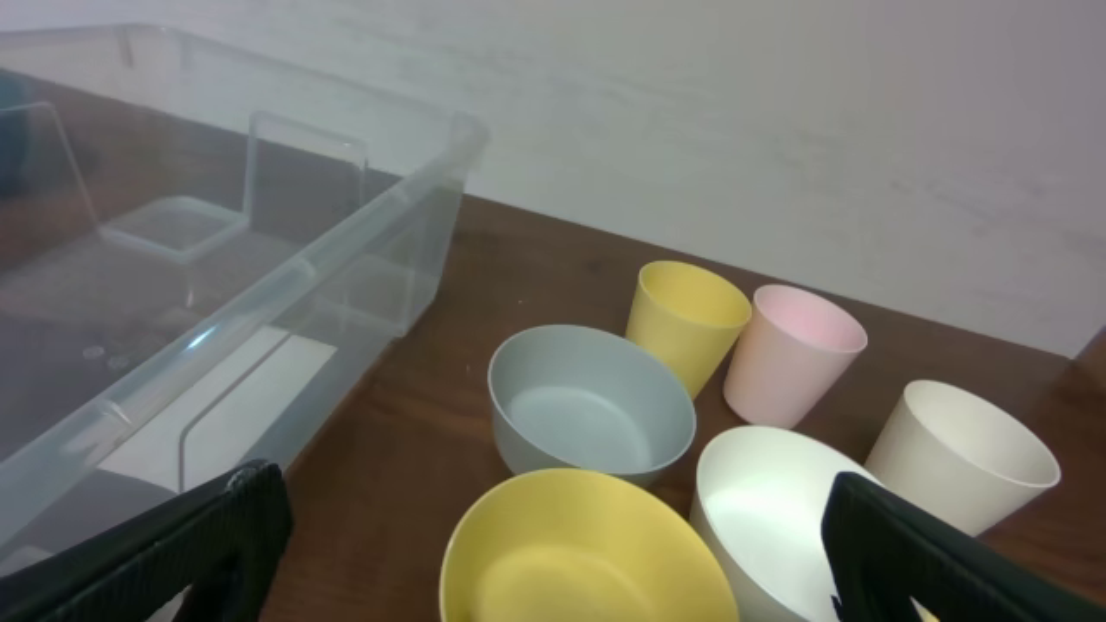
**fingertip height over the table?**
roughly 0.166 m

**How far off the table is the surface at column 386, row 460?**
roughly 0.000 m

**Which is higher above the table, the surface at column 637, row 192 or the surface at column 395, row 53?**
the surface at column 395, row 53

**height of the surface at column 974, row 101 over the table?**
roughly 0.218 m

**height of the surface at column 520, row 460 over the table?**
roughly 0.017 m

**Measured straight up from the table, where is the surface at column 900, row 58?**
roughly 0.235 m

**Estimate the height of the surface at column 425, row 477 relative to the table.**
roughly 0.000 m

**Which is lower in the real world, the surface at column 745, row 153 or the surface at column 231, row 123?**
the surface at column 231, row 123

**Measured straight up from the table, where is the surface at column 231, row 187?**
roughly 0.034 m

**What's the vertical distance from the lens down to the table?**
roughly 0.245 m

